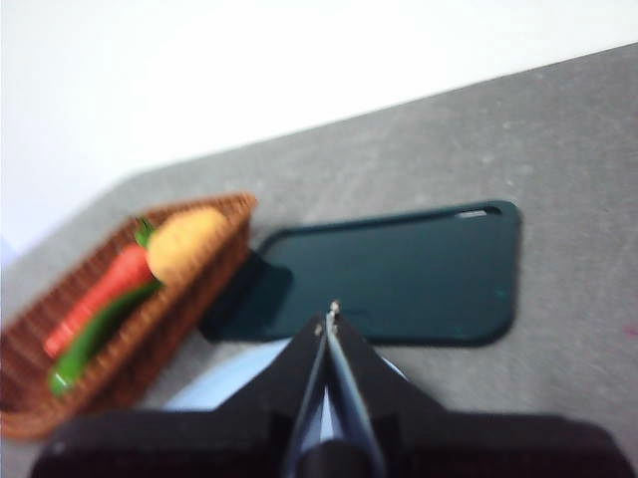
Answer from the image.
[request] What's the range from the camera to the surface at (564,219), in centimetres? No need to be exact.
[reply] Roughly 35 centimetres from the viewpoint.
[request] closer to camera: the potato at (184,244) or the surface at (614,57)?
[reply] Going with the potato at (184,244).
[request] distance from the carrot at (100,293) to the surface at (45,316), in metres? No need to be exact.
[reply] I'd say 0.05 metres.
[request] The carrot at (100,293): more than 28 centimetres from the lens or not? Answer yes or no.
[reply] yes
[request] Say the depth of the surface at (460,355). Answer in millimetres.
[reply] It's 284 millimetres away.
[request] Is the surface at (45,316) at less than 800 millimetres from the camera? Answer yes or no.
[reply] yes
